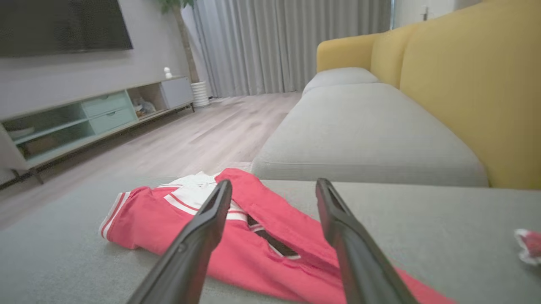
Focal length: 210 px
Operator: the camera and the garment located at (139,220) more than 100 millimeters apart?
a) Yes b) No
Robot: a
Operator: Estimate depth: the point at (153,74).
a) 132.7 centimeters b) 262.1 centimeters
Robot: b
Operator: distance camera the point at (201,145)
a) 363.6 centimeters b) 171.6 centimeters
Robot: b
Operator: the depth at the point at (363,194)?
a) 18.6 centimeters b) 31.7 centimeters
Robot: b
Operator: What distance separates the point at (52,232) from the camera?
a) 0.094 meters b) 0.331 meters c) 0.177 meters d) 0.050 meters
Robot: b
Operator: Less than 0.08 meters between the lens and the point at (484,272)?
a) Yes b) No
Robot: b
